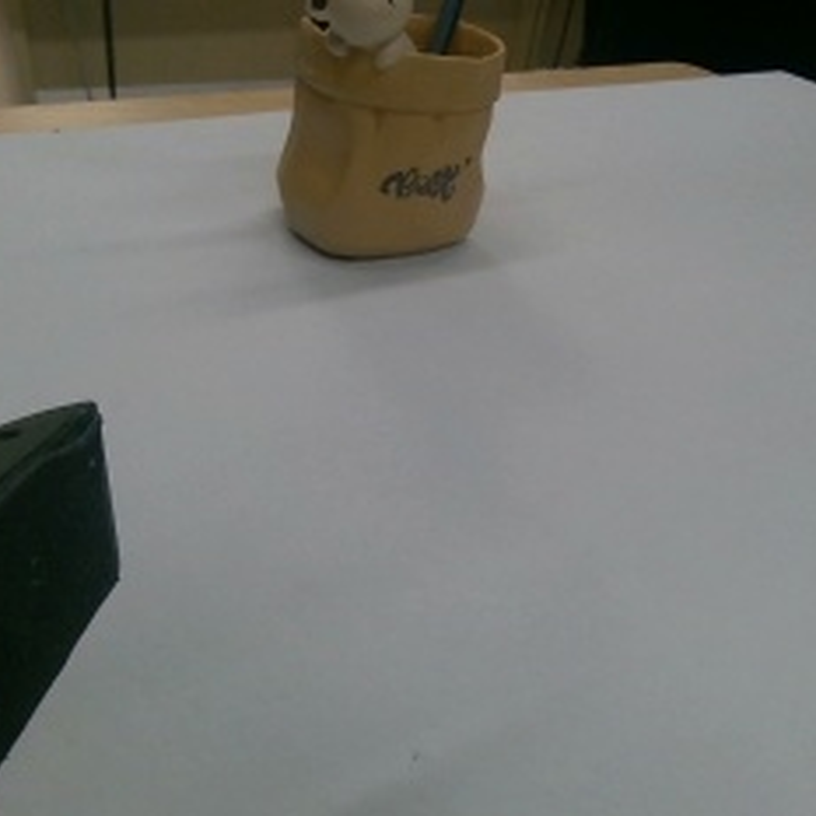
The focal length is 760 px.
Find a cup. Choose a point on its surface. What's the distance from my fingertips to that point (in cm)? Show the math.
Where the fingertips would meet: pixel (476, 433), depth ≈ 11.2 cm
Cup: pixel (390, 141), depth ≈ 27.0 cm
Ahead = object depth − fingertip depth = 27.0 − 11.2 = 15.8 cm
Right of the fingertips ≈ -1.6 cm
Down from the fingertips ≈ -10.1 cm
Straight-line distance = √(ahead² + right² + down²) = √(15.8² + (-1.6)² + (-10.1)²) = 18.8 cm
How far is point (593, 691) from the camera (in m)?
0.163
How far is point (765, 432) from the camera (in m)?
0.245
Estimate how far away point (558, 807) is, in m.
0.144
